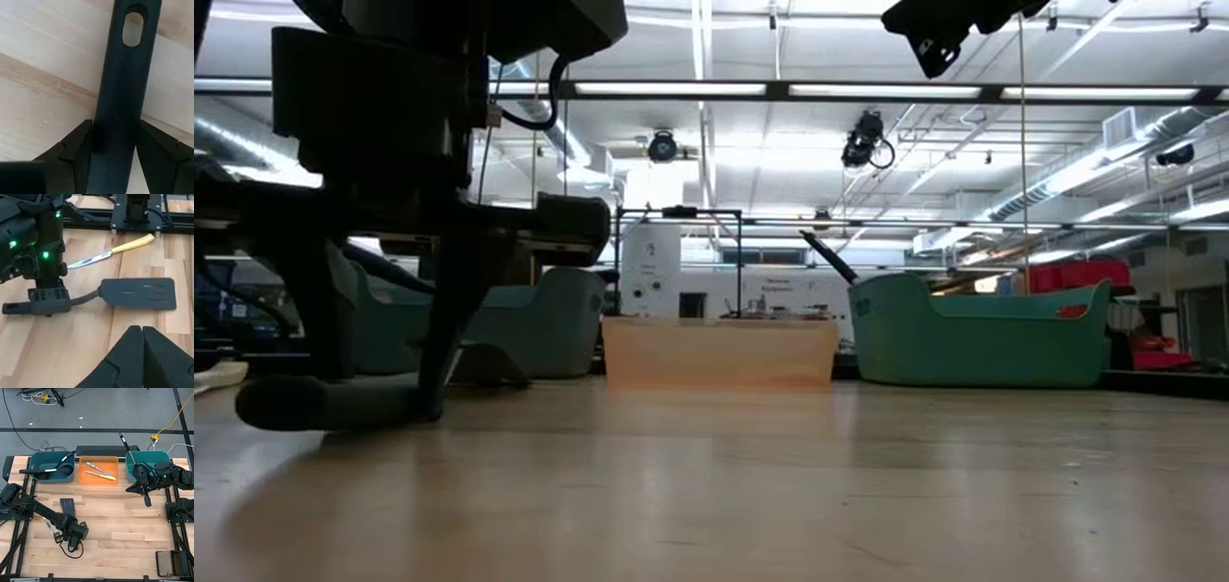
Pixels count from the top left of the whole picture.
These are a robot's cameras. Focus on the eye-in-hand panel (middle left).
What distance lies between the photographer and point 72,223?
705mm

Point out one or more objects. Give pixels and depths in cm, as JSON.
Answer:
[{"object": "yellow-handled knife", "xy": [108, 251], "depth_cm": 62.7}]

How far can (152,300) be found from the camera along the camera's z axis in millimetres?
487

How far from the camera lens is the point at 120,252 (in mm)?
630

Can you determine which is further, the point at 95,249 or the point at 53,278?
the point at 95,249

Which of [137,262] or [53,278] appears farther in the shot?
[137,262]

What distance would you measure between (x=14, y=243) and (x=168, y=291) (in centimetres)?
28.3

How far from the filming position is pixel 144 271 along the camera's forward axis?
1.898ft

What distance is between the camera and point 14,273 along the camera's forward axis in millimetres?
415

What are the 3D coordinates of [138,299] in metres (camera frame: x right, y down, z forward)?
(0.074, 0.015, 0.484)

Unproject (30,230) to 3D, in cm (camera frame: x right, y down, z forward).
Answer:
(-8.3, -7.6, 35.5)

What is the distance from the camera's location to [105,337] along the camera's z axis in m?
0.465

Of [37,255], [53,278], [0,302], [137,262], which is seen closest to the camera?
[37,255]

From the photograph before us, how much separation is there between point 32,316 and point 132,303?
0.596ft

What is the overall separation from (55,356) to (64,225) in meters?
0.378

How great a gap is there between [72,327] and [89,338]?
0.123 feet

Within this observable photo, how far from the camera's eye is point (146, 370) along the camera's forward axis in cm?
8.6

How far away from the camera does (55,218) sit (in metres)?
0.377
